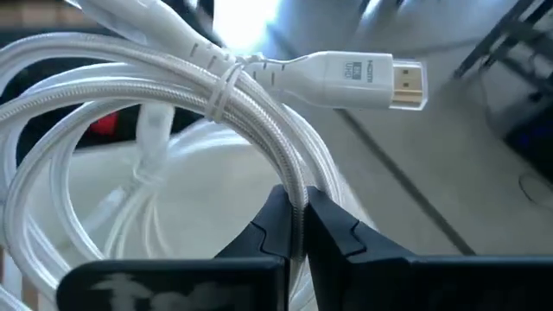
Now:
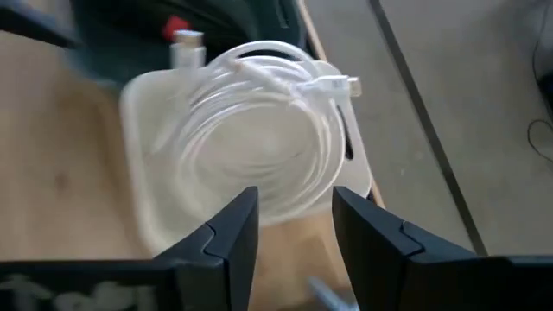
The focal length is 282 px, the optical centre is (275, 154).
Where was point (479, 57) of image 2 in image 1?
[443, 129]
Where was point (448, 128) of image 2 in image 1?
[443, 197]
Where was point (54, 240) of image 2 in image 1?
out of view
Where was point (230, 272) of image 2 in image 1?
on the gripper
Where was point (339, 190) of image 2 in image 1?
on the gripper
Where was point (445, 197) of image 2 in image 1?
hidden
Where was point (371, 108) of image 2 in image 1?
[360, 193]
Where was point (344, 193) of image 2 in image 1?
on the gripper
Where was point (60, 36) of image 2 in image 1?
moved
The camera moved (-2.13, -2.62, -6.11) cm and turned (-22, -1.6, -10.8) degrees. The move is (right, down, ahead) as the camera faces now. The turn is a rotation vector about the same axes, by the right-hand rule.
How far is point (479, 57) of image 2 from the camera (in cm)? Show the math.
Same point in image 1: (443, 129)
Lens distortion: small
With the camera's turn undone = (443, 129) rotated by (22, 1.6, 10.8) degrees = (483, 48)
Parallax in y = 48 - 57 = -9 px, too small to triangulate
Depth by eye ≈ 179.2 cm
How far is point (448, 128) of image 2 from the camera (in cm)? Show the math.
Same point in image 1: (443, 197)
Lens distortion: small
With the camera's turn undone = (443, 197) rotated by (22, 1.6, 10.8) degrees = (452, 120)
Parallax in y = 120 - 128 = -8 px, too small to triangulate
Depth by eye ≈ 158.3 cm
